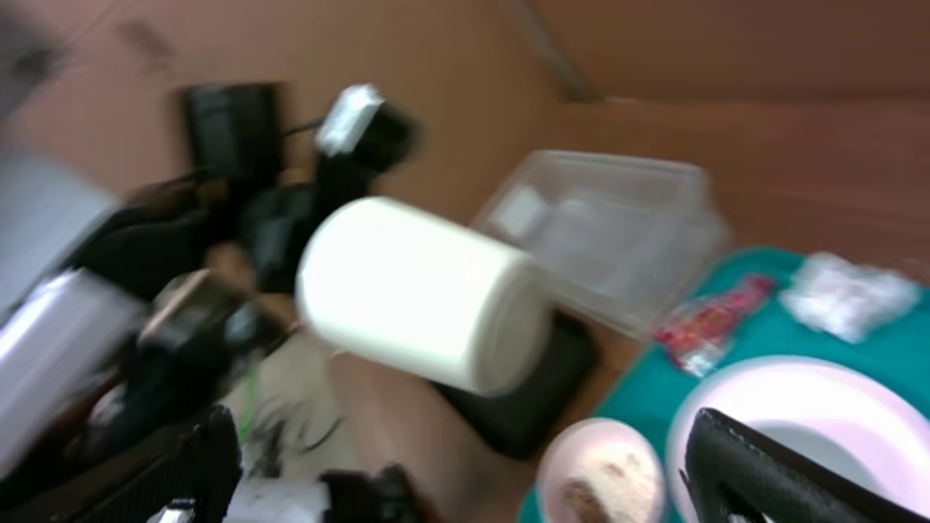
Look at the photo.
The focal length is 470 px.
Q: What advance is still needed to bring the fingertips level with the plate near (805,400)?
A: About 242 mm
Q: is the gripper right of the plate near (805,400)
Reply YES or NO.
A: NO
